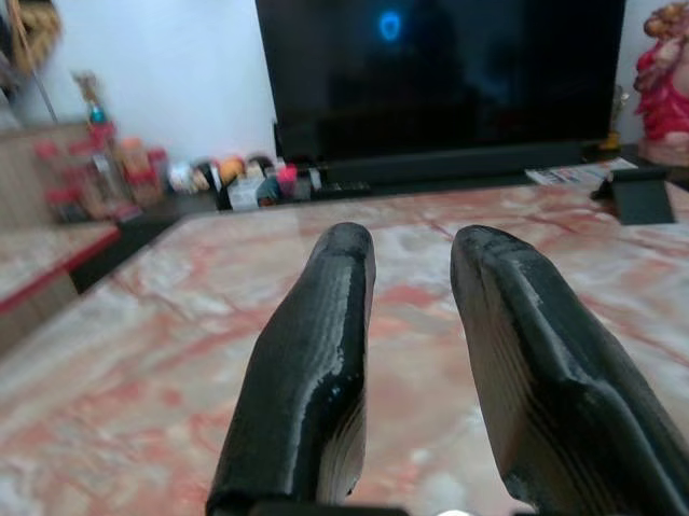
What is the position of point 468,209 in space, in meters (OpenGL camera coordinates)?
(0.206, 0.081, -0.727)

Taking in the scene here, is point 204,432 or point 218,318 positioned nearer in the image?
point 204,432

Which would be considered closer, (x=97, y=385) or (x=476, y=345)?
(x=476, y=345)

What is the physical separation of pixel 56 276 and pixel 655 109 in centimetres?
158.4

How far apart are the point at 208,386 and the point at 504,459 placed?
37.7 centimetres

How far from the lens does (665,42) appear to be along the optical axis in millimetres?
1216

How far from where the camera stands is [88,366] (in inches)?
18.30

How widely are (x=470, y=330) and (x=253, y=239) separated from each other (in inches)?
26.76

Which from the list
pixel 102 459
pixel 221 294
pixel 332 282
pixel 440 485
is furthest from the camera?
pixel 221 294

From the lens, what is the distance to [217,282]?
0.601 metres

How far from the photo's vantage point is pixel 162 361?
454 mm

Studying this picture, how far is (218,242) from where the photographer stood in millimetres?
758

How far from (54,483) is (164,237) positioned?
0.557 metres

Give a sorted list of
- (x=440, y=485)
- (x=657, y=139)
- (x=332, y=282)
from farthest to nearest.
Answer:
(x=657, y=139)
(x=440, y=485)
(x=332, y=282)

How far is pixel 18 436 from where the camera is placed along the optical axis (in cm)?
38.3

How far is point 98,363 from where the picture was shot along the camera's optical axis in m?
0.469

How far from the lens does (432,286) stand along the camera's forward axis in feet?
1.650

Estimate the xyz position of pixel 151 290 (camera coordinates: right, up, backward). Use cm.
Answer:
(-27.1, -4.5, -61.3)

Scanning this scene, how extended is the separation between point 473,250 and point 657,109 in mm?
1555

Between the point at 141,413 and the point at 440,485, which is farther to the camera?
the point at 141,413

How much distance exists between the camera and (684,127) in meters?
1.250

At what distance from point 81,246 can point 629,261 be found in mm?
918

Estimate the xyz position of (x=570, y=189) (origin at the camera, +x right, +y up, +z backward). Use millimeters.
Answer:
(384, 117, -738)
